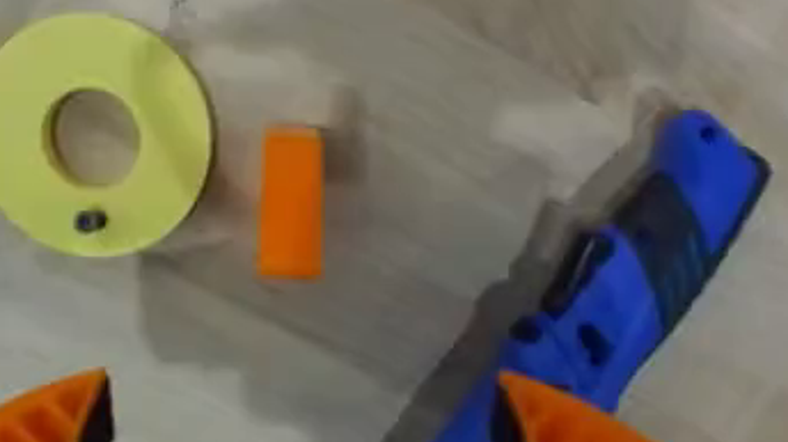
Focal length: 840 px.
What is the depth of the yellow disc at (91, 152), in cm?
30.7
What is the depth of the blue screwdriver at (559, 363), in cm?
33.5
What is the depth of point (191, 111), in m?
0.310
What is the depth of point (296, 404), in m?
0.366
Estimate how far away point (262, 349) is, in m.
0.357
